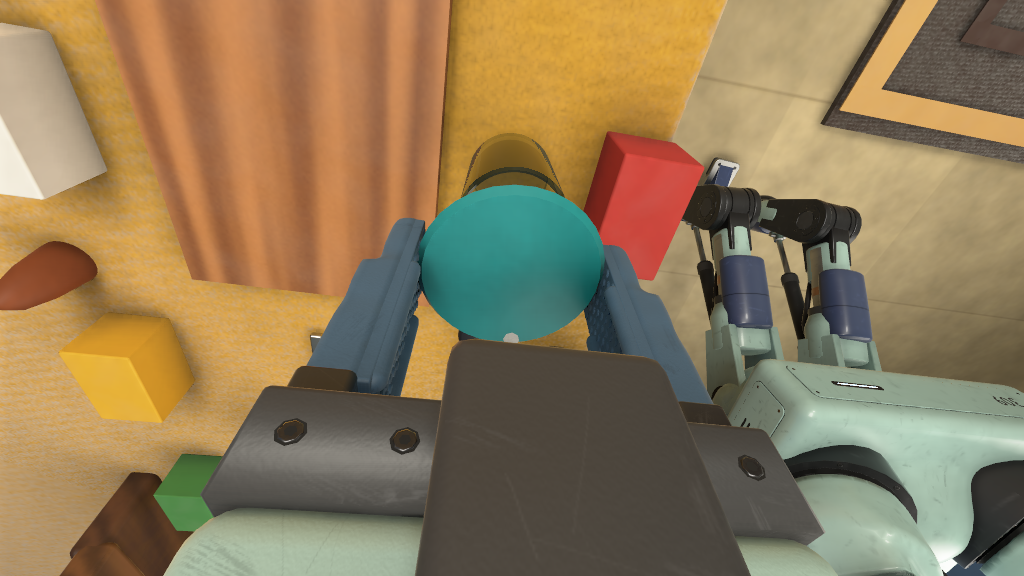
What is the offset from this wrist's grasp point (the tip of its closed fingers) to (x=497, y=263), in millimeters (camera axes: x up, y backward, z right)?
(-2, 23, -4)

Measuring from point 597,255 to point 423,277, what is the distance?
6.0 centimetres

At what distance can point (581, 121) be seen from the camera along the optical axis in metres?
0.322

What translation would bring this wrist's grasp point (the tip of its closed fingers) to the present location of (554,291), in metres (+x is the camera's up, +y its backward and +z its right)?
(-0.011, 0.014, 0.016)

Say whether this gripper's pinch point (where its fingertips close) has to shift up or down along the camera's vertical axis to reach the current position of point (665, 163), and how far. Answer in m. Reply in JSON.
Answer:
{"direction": "up", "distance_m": 0.077}

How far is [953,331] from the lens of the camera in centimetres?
150.1

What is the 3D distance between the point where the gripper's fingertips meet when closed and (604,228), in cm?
17.4

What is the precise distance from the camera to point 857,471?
42.0 centimetres

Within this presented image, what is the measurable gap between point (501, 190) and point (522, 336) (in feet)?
0.197

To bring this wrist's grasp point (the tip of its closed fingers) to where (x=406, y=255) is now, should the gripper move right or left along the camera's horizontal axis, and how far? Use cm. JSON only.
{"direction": "left", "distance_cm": 3.2}

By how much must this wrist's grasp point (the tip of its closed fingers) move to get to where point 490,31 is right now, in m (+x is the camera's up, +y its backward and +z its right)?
(0.171, -0.127, -0.014)

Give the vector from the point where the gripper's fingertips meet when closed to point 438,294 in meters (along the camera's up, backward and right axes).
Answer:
(-0.012, 0.015, -0.025)

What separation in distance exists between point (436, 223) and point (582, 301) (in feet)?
0.195

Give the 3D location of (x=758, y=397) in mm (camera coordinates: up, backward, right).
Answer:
(-132, -487, 297)

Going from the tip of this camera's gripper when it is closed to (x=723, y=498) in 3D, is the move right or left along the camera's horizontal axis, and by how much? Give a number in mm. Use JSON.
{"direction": "right", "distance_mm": 36}

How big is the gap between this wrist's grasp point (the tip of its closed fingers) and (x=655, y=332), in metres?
0.065

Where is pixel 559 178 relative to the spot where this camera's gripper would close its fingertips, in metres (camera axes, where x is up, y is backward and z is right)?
(0.085, -0.191, 0.042)

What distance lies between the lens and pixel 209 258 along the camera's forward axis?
14.40 inches

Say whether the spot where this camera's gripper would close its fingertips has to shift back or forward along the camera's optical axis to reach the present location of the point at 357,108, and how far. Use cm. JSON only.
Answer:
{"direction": "forward", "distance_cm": 13.8}

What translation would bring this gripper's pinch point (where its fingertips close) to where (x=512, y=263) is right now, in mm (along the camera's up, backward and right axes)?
(-2, 23, 1)
